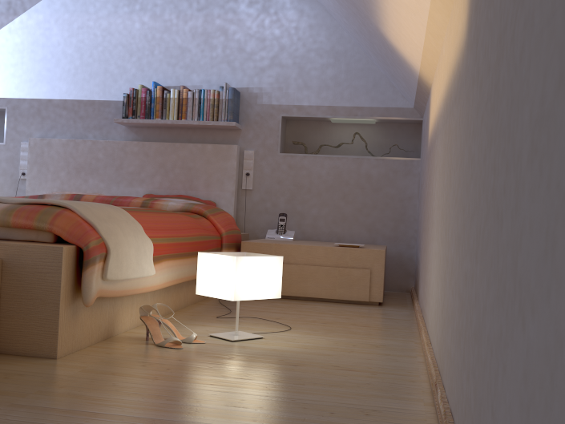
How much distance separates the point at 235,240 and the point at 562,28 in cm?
364

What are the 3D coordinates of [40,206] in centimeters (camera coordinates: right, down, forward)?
(-84, -2, 245)

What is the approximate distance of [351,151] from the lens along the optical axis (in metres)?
5.43

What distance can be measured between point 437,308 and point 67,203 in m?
1.32

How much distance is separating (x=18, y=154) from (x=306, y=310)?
299cm

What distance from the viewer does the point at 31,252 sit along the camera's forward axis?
7.40 ft

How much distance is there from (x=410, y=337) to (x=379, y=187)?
2.15 meters

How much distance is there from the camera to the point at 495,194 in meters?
1.14

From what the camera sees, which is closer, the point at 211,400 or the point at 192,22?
the point at 211,400

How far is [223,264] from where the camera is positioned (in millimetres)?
2708

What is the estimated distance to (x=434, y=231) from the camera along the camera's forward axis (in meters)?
2.82

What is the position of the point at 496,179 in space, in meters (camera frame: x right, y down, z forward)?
(0.34, -0.05, 1.14)

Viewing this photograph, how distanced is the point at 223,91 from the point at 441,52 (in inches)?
93.1

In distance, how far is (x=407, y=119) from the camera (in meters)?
5.07

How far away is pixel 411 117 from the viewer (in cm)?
507

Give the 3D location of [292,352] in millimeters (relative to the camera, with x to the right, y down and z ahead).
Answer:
(35, 510, 2585)

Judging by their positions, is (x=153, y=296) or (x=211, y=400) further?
(x=153, y=296)

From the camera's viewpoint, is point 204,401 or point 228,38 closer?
point 204,401

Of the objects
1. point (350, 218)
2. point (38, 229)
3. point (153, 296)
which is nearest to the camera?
point (38, 229)

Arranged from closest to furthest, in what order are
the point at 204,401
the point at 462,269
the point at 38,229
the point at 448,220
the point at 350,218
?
the point at 462,269, the point at 204,401, the point at 448,220, the point at 38,229, the point at 350,218

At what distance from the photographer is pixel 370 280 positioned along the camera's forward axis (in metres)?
4.16

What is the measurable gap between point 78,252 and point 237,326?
0.76 m

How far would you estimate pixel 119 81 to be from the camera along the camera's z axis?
5410mm
